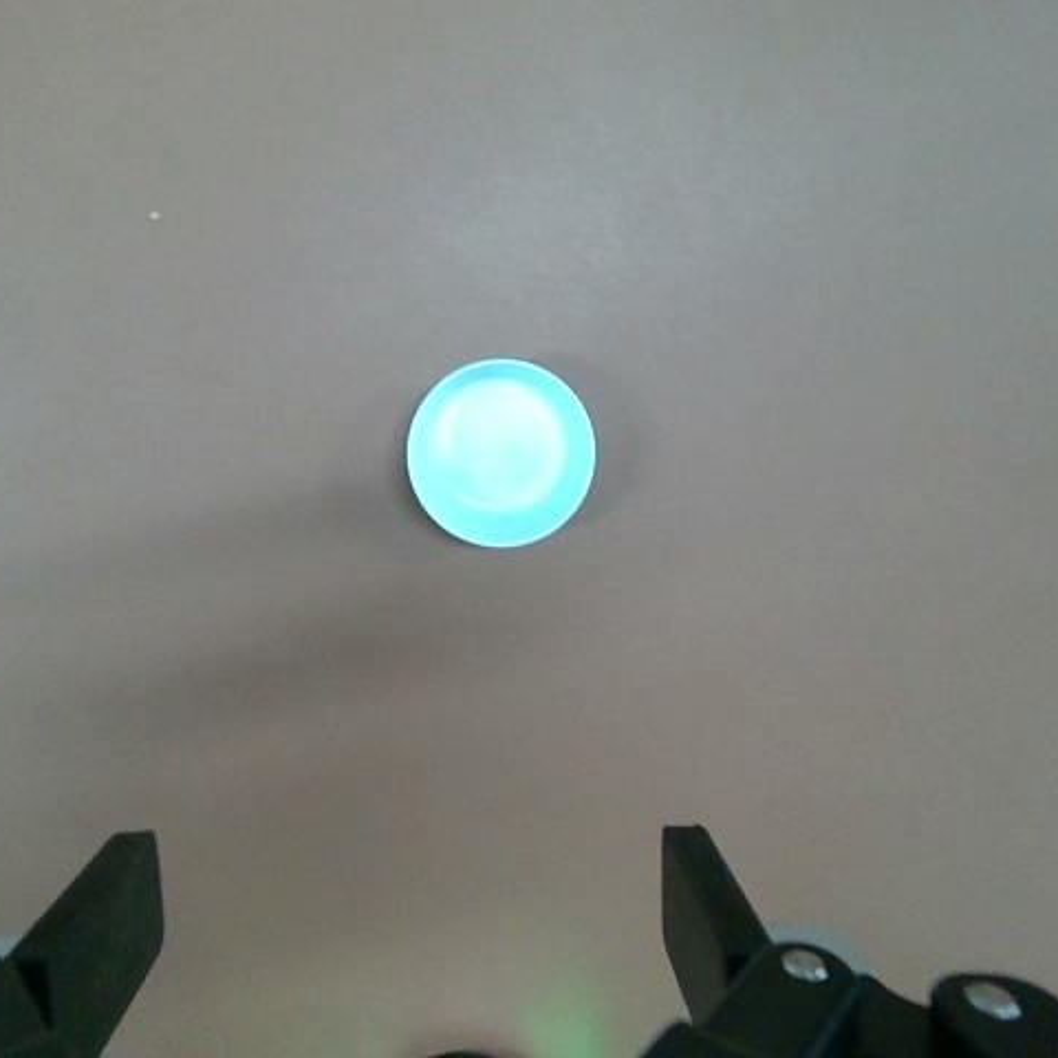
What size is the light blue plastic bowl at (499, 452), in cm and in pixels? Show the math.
True size ≈ 12.1 cm
Edges: (406, 454), (594, 454)
Size in pixels = 594 - 406 = 188 px
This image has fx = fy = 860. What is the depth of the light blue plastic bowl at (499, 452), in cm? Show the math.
Depth = focal length * true size / size in pixels = 860 * 12.1 / 188 = 55.4 cm
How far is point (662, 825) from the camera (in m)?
0.642
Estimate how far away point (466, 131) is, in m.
0.540
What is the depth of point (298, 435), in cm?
58.0
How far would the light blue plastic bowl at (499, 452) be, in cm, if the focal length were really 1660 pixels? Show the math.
Depth = focal length * true size / size in pixels = 1660 * 12.1 / 188 = 106.8 cm
